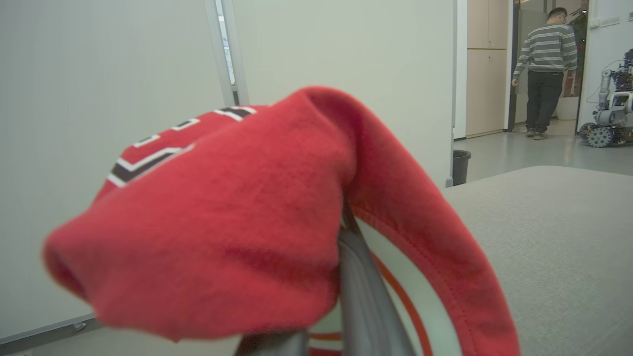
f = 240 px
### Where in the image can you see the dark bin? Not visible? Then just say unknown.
(460,165)

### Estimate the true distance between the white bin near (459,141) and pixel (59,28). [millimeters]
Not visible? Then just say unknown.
unknown

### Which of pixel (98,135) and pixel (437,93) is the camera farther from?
pixel (437,93)

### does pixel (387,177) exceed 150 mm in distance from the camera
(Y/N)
N

